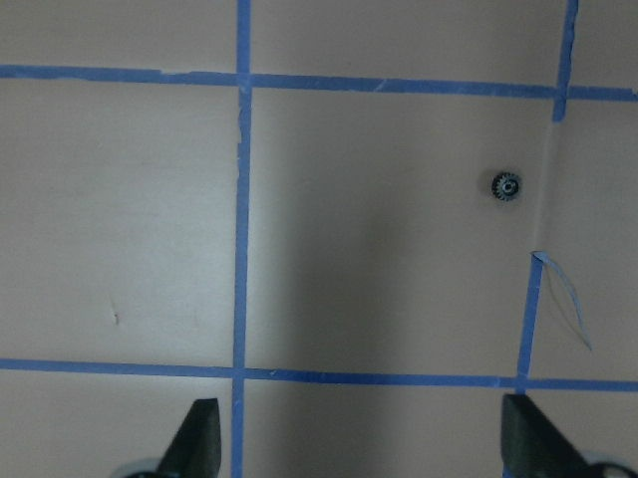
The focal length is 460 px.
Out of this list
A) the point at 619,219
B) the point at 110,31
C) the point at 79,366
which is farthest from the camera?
the point at 79,366

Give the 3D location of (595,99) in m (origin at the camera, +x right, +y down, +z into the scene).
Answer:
(0.201, -0.104, 0.338)

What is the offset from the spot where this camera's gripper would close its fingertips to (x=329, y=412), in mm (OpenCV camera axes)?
(-6, 88, 231)

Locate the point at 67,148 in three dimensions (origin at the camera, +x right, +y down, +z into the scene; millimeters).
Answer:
(-191, -69, 347)

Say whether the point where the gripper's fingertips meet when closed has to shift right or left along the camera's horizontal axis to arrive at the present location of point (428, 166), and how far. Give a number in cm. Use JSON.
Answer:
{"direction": "right", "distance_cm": 6.8}

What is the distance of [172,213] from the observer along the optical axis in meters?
0.357

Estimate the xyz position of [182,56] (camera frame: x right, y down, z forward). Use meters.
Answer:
(-0.100, -0.134, 0.334)

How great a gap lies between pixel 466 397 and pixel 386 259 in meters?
0.139

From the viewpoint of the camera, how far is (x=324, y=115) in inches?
13.44

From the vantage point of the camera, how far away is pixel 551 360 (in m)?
0.380

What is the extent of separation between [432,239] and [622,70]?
0.183 m

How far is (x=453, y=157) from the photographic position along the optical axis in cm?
34.7

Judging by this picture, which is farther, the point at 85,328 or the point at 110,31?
the point at 85,328

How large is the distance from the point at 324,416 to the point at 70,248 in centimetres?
24.8

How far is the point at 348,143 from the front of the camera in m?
0.346

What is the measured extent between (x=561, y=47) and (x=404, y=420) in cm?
31.5

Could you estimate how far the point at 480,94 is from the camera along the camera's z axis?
338 mm

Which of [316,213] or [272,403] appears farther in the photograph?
[272,403]

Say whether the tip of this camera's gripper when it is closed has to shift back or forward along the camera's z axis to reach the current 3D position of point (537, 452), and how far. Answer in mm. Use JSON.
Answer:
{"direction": "back", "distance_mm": 41}

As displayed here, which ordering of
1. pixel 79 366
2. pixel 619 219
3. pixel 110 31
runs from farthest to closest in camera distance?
pixel 79 366 → pixel 619 219 → pixel 110 31

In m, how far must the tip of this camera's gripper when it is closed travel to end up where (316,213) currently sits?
0.212

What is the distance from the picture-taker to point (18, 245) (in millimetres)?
363

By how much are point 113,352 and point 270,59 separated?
0.869ft

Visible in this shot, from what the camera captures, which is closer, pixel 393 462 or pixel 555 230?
pixel 555 230

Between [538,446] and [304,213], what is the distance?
259mm

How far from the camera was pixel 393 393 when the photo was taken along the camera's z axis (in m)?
0.387

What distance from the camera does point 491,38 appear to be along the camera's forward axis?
0.330 m
